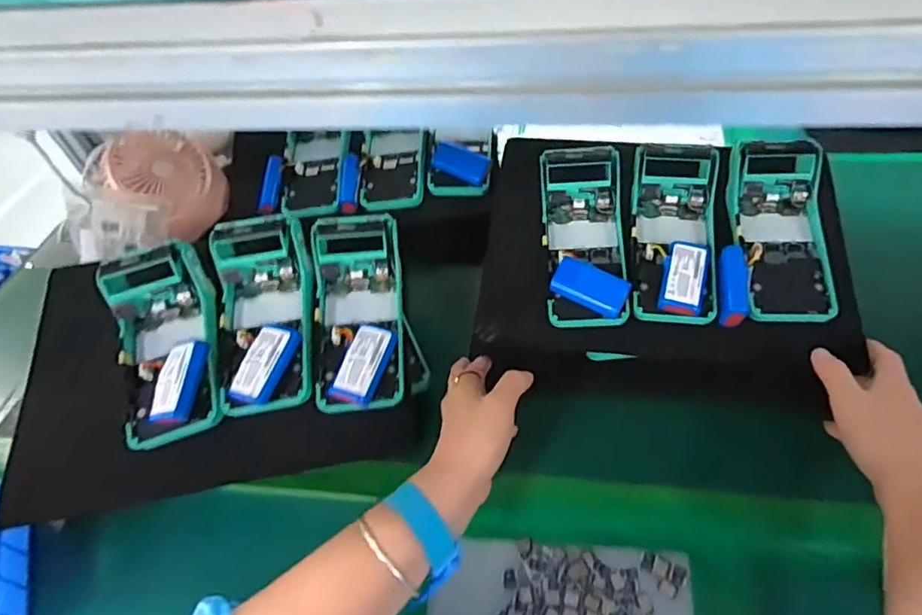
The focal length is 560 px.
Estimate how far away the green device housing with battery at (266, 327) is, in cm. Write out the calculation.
Opposite edges: (259, 216), (274, 410)
Physical span: about 17.6 cm
Apparent span = sqrt((274 - 259)^2 + (410 - 216)^2) = 195 px
Distance = focal length * physical span / apparent span = 560 * 17.6 / 195 = 50.5 cm
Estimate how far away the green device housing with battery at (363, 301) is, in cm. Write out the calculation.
Opposite edges: (356, 215), (361, 410)
Physical span: about 17.6 cm
Apparent span = sqrt((361 - 356)^2 + (410 - 215)^2) = 195 px
Distance = focal length * physical span / apparent span = 560 * 17.6 / 195 = 50.5 cm
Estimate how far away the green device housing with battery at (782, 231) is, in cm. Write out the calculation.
Opposite edges: (771, 141), (788, 322)
Physical span: about 16.8 cm
Apparent span = sqrt((788 - 771)^2 + (322 - 141)^2) = 182 px
Distance = focal length * physical span / apparent span = 560 * 16.8 / 182 = 51.7 cm
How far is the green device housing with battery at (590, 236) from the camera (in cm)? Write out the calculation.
Opposite edges: (577, 147), (591, 327)
Physical span: about 17.4 cm
Apparent span = sqrt((591 - 577)^2 + (327 - 147)^2) = 181 px
Distance = focal length * physical span / apparent span = 560 * 17.4 / 181 = 53.8 cm
